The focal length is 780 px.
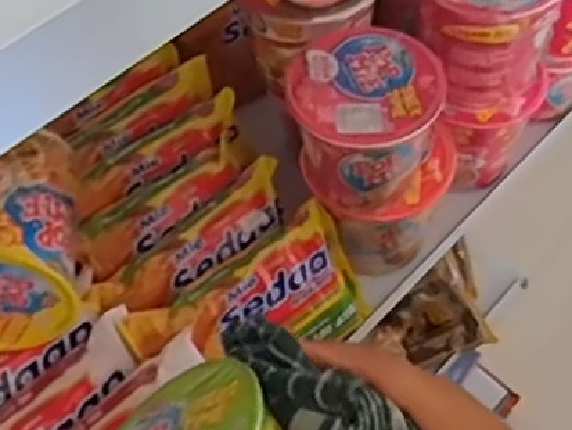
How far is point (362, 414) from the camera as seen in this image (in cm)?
33.0

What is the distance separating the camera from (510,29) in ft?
1.517

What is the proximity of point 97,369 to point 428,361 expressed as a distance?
1.819 feet

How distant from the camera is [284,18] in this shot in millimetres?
496

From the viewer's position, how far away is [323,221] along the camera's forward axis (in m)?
0.535

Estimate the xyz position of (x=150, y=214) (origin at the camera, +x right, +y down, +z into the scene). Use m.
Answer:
(-0.092, -0.003, 0.561)

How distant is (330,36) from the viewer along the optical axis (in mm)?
494

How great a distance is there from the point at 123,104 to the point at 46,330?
0.607 ft

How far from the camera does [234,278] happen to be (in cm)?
52.1

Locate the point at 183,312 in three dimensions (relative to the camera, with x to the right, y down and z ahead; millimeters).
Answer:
(-62, 59, 511)

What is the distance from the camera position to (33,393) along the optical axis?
1.638 ft

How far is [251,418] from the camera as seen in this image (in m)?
0.306

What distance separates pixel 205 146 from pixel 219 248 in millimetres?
83

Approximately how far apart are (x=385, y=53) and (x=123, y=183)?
0.715ft

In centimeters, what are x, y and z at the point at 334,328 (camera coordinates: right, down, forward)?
(3.6, 7.7, 55.3)

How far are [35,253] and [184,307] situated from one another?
10.2 centimetres

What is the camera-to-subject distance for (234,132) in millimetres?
594

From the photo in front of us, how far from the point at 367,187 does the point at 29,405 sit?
0.768ft
